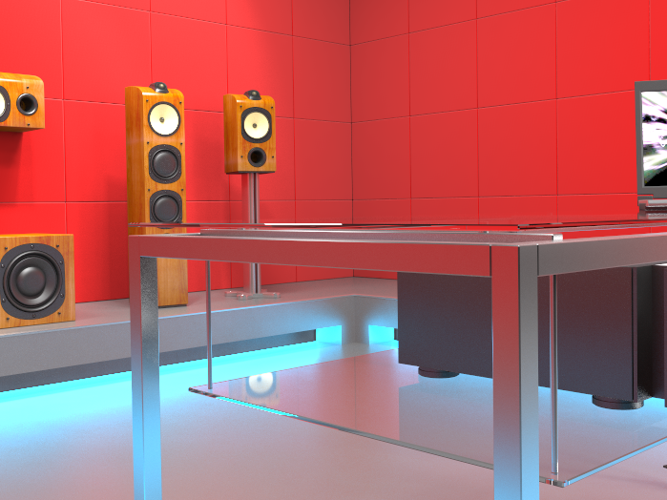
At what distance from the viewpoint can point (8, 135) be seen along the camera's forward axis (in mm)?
3901

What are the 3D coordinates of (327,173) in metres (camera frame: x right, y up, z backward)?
(-0.04, 0.49, -5.34)

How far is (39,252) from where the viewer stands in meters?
3.38

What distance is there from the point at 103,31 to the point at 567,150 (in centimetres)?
244

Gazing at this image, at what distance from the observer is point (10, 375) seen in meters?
3.35

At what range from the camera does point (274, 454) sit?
2.43 meters

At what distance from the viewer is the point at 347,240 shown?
0.75 m

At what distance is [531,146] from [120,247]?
2225mm

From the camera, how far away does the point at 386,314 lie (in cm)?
425

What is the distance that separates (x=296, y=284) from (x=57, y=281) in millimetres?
1807

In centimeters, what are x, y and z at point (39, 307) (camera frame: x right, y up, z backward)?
(-118, -23, -339)

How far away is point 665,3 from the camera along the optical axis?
13.0 feet

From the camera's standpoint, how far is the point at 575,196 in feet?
14.3

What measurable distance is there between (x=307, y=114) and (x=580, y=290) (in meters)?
4.39

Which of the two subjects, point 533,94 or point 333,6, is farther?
point 333,6

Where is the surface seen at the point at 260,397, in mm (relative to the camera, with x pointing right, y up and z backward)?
(-86, -175, -1010)

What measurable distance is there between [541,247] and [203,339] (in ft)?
10.5

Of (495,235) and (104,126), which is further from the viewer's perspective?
(104,126)

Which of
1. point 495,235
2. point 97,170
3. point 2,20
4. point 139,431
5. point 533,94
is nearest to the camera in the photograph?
point 495,235

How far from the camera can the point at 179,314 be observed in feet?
12.0

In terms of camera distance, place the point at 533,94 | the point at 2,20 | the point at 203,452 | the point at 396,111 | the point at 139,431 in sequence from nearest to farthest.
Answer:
the point at 139,431 < the point at 203,452 < the point at 2,20 < the point at 533,94 < the point at 396,111

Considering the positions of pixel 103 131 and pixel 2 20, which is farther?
pixel 103 131

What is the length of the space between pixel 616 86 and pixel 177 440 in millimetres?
2807
